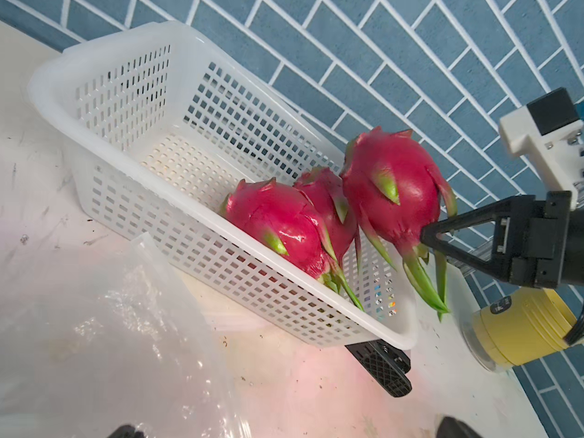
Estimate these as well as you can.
**Question:** If you stood in front of the camera, facing it, which way, left or right, would you turn your head to look straight at the white perforated basket at (172, 122)?
**Answer:** Right

**Question:** Would you need to subtract from the dragon fruit at (394, 182)'s x-coordinate to reach the centre's x?
**Answer:** Yes

